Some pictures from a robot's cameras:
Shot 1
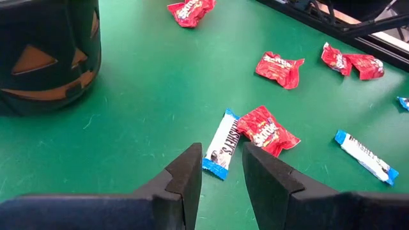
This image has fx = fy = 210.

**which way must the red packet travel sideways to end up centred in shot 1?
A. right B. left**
B

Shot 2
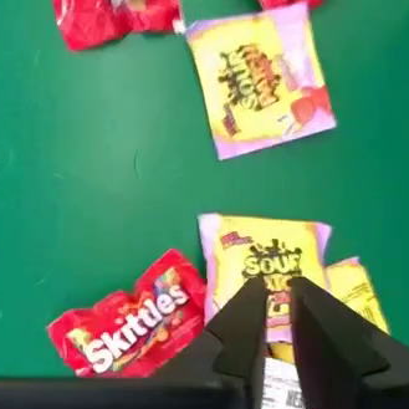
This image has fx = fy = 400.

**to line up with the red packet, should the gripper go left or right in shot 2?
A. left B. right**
A

